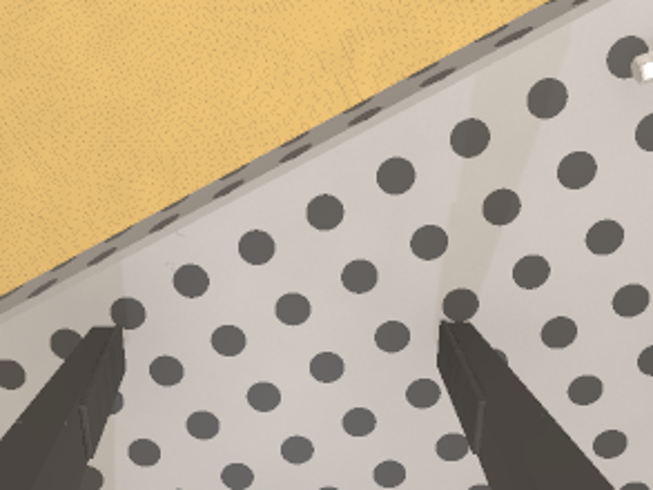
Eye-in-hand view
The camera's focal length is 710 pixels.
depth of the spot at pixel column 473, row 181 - 0.18 metres
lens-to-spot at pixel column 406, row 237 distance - 0.18 metres
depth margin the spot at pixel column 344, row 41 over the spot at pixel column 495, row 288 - 0.88 metres
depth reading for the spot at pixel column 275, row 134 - 1.11 metres
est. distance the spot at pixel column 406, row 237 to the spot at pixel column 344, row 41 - 0.94 metres
